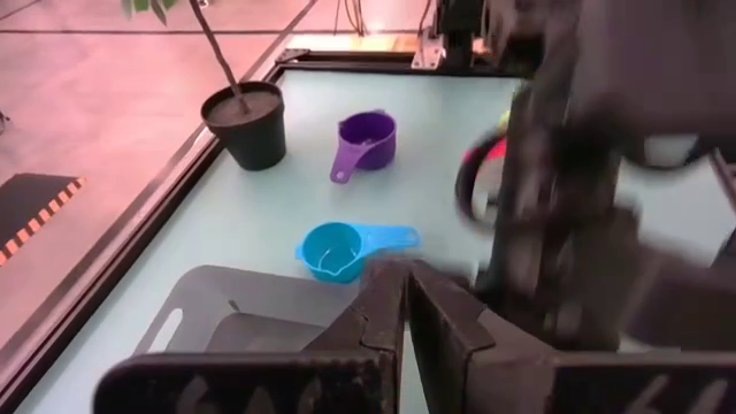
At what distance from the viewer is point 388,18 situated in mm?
2883

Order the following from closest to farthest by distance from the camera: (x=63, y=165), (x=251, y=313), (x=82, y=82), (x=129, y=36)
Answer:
(x=251, y=313) < (x=63, y=165) < (x=82, y=82) < (x=129, y=36)

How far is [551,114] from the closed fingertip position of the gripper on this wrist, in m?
0.09

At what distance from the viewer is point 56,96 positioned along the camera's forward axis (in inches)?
108.30

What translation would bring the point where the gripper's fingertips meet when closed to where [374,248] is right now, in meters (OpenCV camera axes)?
(-0.007, 0.023, 0.302)

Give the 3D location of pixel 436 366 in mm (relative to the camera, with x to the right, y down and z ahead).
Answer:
(13, 31, 74)

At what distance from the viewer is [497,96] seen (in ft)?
2.14

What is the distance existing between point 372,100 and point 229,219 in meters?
0.34

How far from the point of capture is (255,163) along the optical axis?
56.8 cm

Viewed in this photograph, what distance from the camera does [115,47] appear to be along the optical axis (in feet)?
10.69

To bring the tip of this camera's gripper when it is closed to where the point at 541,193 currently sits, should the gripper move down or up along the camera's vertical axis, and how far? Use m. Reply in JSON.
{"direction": "up", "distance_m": 0.027}

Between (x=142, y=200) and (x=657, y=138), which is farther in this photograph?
(x=142, y=200)

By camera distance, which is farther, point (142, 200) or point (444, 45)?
point (142, 200)

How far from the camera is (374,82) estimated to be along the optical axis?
28.52 inches

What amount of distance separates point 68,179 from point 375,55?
84.11 inches

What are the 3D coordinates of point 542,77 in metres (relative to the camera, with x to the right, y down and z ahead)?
(0.067, -0.052, 0.145)

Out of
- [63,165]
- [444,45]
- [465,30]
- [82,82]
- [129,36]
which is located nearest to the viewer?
[465,30]

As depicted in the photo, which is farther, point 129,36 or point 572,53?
point 129,36

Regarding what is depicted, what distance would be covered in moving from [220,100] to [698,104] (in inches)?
22.78

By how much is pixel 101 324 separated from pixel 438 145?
49.9 centimetres

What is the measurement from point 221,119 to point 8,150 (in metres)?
2.75

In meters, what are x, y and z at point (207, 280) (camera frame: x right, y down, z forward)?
(-0.163, 0.069, 0.370)

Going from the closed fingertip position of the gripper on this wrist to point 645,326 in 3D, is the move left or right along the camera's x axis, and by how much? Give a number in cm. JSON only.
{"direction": "right", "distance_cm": 8.5}

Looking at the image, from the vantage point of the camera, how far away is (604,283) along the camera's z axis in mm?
150

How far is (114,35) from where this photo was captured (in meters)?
3.45

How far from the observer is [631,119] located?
0.359 feet

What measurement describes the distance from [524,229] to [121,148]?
2.61m
